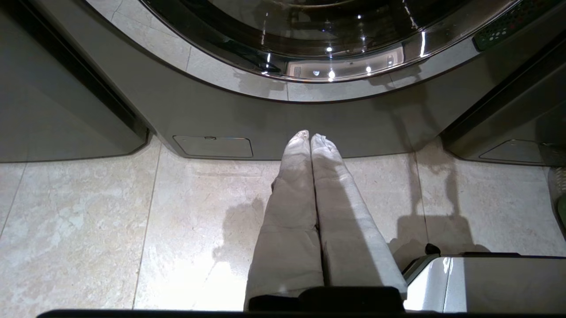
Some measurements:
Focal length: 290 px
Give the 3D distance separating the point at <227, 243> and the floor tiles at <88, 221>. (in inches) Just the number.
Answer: 13.1
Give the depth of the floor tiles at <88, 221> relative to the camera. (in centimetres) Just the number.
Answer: 67.4
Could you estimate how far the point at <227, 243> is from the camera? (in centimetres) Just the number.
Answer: 66.9
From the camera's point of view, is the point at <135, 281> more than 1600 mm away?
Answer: No
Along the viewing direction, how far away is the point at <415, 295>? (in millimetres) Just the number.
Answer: 419
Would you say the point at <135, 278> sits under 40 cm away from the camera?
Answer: No
